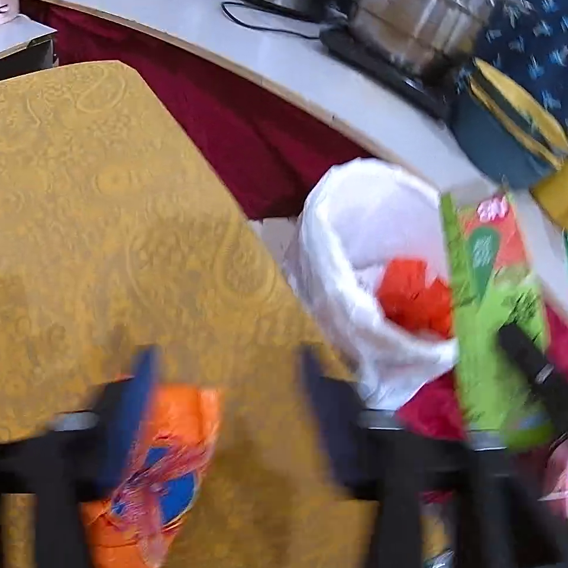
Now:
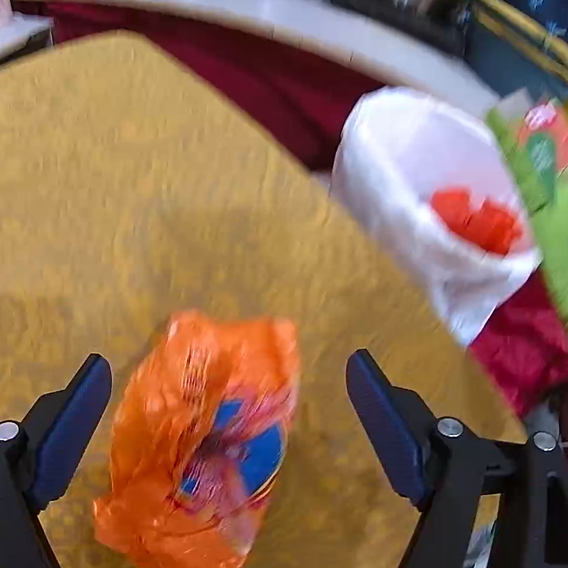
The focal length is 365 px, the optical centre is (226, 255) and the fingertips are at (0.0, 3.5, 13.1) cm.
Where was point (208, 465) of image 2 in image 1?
[135, 495]
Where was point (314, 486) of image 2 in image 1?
[220, 522]
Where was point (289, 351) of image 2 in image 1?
[211, 414]
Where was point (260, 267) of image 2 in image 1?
[202, 332]
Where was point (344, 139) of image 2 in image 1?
[305, 212]
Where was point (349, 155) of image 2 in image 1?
[306, 230]
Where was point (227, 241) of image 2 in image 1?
[177, 303]
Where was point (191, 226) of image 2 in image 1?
[149, 284]
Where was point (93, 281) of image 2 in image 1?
[57, 328]
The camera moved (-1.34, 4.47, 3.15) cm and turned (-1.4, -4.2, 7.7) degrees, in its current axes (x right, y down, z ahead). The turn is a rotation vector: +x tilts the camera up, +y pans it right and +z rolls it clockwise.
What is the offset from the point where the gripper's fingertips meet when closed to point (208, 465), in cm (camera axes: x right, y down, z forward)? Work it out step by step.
In image 1: (135, 495)
Lens distortion: too large to triangulate
Depth ~ 12.7 cm
Right of the camera ~ -0.7 cm
Down from the camera ~ 8.3 cm
Offset = (right, down, depth) - fingertips = (-0.7, 8.3, 12.7) - (0.0, 3.5, 13.1) = (-0.7, 4.8, -0.4) cm
Between the fingers? no
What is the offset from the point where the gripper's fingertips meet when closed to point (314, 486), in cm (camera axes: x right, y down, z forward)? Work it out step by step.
In image 1: (220, 522)
Lens distortion: too large to triangulate
Depth ~ 16.5 cm
Right of the camera ~ 4.8 cm
Down from the camera ~ 12.5 cm
Offset = (right, down, depth) - fingertips = (4.8, 12.5, 16.5) - (0.0, 3.5, 13.1) = (4.8, 9.0, 3.4) cm
Between the fingers? no
